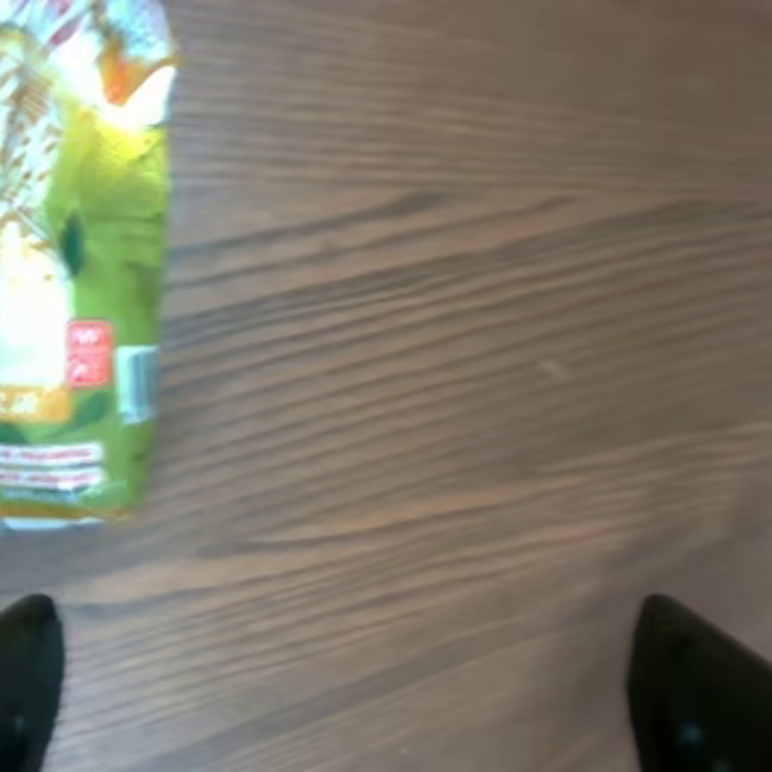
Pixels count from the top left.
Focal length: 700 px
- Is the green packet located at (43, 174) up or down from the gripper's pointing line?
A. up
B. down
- A
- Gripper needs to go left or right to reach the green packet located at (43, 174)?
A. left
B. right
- A
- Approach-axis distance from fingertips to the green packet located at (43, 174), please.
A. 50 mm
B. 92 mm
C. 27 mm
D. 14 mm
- B
